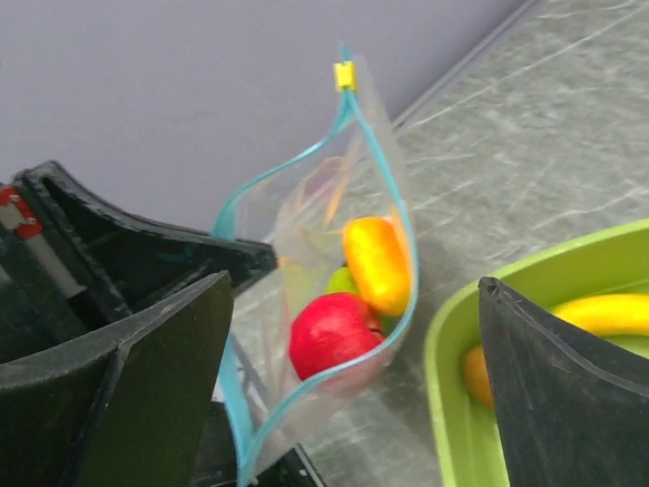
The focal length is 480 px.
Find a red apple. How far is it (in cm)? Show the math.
Location: (336, 333)
Edges: (289, 348), (374, 311)
Span in pixels = sqrt((374 - 289)^2 + (348 - 311)^2) = 93 px
Physical span ≈ 6.9 cm
Distance from the camera = focal length * physical span / span in pixels = 480 * 6.9 / 93 = 35.6 cm
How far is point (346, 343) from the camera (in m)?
0.34
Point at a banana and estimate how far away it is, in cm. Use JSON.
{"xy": [635, 314], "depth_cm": 36.6}
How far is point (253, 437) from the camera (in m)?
0.26
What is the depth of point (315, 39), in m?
0.57
